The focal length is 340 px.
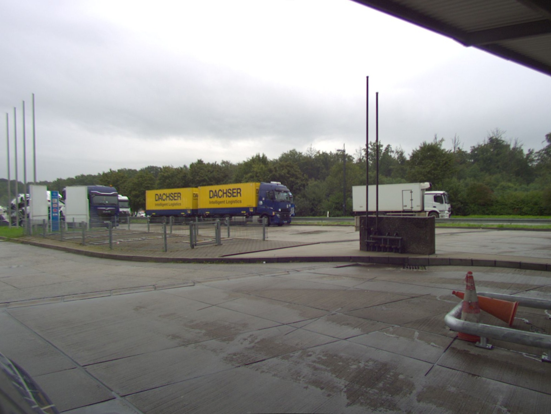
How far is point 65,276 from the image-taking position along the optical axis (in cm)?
837

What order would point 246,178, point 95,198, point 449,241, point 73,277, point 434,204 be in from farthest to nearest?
1. point 246,178
2. point 434,204
3. point 95,198
4. point 449,241
5. point 73,277

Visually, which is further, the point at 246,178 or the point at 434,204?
the point at 246,178

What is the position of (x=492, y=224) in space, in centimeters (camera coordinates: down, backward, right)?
(126, -2467, 1606)

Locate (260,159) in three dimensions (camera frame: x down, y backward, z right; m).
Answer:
(-7.67, -57.66, -2.40)

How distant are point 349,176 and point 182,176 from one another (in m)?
29.9

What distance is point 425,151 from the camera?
43.1 meters

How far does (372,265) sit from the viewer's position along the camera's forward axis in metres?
9.13

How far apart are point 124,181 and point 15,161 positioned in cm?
4958

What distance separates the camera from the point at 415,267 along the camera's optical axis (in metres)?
8.74

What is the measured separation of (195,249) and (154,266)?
7.45 ft

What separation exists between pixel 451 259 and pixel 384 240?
1936 mm

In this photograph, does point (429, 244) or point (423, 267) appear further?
point (429, 244)

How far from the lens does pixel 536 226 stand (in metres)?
21.2

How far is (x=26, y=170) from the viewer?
91.4ft

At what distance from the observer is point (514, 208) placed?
37.7m

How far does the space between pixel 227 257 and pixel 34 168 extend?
23.4 meters

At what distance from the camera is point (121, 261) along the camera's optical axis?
35.8 ft

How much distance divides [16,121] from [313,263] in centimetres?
3125

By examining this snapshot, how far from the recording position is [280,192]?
31107 millimetres

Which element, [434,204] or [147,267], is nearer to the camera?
[147,267]

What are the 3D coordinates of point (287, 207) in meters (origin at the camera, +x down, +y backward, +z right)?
(0.06, -31.67, 1.12)

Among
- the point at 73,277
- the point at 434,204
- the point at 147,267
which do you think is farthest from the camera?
the point at 434,204
